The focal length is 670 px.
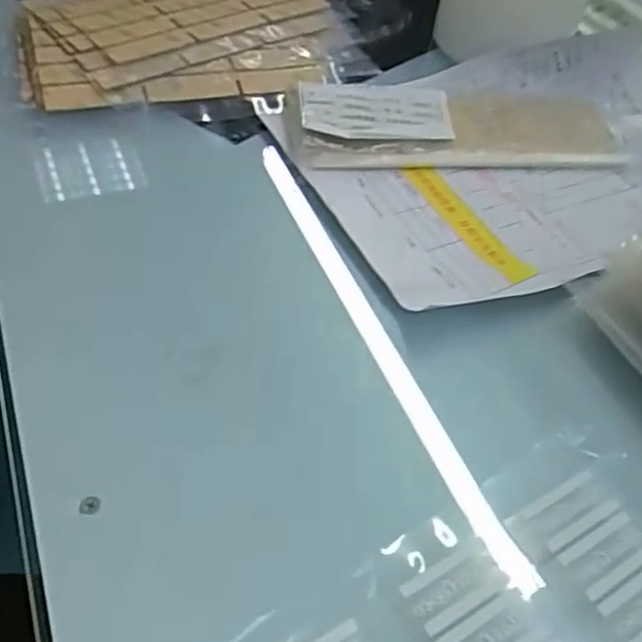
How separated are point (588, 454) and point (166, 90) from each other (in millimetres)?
333

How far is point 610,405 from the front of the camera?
321 millimetres

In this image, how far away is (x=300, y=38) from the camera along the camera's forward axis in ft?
1.600

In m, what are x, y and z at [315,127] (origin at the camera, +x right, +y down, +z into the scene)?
(-0.004, -0.119, 0.412)

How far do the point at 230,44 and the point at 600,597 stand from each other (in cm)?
39.6

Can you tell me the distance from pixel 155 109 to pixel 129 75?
0.084 ft

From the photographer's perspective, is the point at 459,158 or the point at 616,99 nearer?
the point at 459,158

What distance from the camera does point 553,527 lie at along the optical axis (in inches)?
10.80

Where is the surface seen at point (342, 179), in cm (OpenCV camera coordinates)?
(1.3, -8.6, 40.9)

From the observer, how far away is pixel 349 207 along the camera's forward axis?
394mm

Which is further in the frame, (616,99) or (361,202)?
(616,99)

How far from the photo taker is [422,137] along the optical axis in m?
0.425

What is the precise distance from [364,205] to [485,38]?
263 mm

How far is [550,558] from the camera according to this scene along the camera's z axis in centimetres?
26.7

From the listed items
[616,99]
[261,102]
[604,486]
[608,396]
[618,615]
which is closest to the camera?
[618,615]

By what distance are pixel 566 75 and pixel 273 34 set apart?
22.1 centimetres

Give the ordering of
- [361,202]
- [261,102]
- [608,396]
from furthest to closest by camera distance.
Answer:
[261,102], [361,202], [608,396]

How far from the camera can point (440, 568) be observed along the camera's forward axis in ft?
0.842

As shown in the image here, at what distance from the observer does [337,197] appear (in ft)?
1.309

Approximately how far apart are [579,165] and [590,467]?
223mm

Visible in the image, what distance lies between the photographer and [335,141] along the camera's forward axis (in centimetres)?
40.8

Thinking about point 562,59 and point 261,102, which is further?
point 562,59

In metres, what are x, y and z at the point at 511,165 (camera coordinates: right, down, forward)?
(0.122, -0.099, 0.428)
